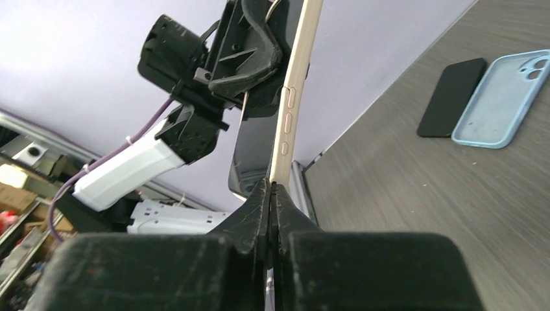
Q1. Tell which is farther away: the blue case located at (516, 74) or the black phone located at (461, 77). Use a full sentence.
A1. Looking at the blue case located at (516, 74) and the black phone located at (461, 77), the one further back is the black phone.

Q2. How far off is the cream phone case located at (294, 84) from whoever took this picture? Use a full sentence.
A2. In camera coordinates, the cream phone case located at (294, 84) has a depth of 149 mm.

Q3. What is the longest dimension of the black phone located at (461, 77)? Use a full sentence.
A3. The true length of the black phone located at (461, 77), not its pixel size, is 149 mm.

